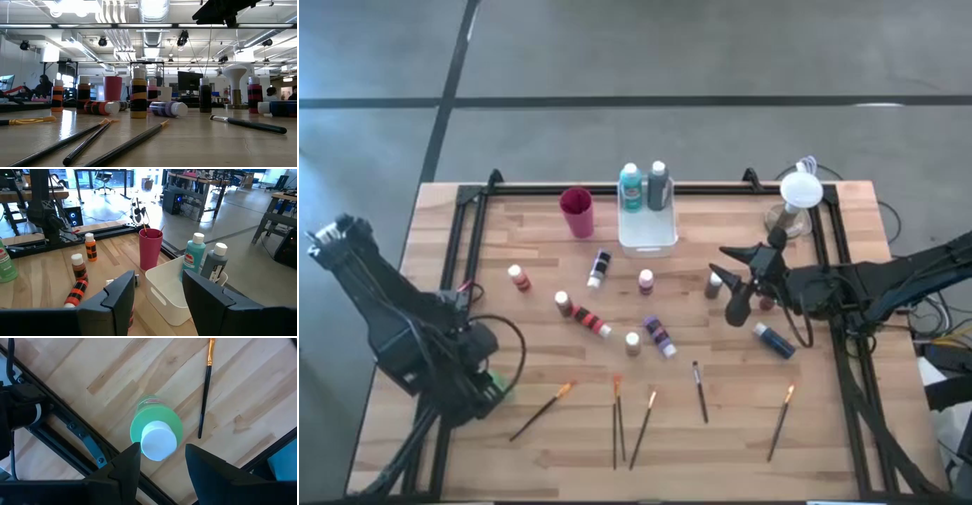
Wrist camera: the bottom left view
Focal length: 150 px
Q1. how far is the upright green bottle near (155, 428) off the gripper centerline, left or right? Answer in a sentence.
A1. The lateral offset of the upright green bottle near (155, 428) from the gripper fingertips is 6 millimeters to the left.

Q2. How should the TCP move vertically in its camera image, up or down, to point straight at the upright green bottle near (155, 428)? Answer in a sentence.
A2. As shown by the wrist cam, the gripper reaches the upright green bottle near (155, 428) in aim by moving up.

